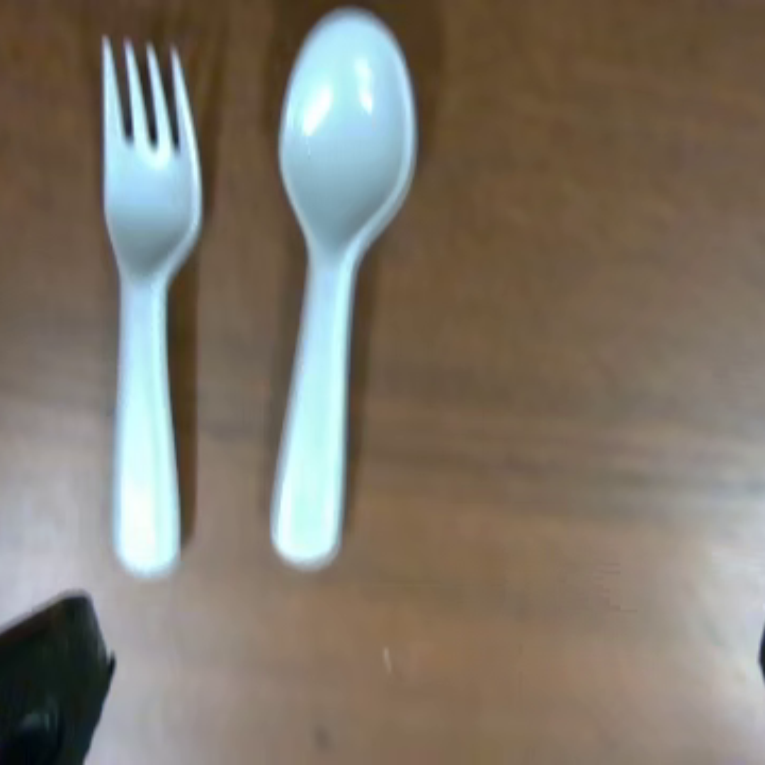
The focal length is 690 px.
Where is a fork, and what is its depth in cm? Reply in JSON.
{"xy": [154, 198], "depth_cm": 18.2}
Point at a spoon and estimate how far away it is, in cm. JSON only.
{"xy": [347, 126], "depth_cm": 17.2}
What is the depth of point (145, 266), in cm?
18.9
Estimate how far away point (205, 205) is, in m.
0.187
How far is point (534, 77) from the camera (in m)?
0.171
